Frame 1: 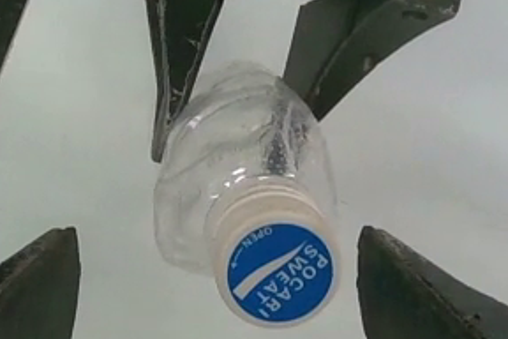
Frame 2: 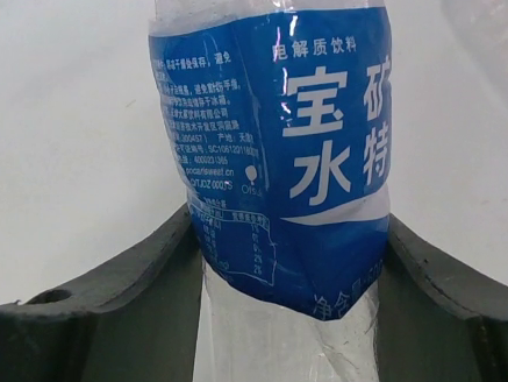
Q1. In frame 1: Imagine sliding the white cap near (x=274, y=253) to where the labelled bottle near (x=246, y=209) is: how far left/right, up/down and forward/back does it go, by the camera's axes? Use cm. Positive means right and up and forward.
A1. -0.6, 1.0, 0.6

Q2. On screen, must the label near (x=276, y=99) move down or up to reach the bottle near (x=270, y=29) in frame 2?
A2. up

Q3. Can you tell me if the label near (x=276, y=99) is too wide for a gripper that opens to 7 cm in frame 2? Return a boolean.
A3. False

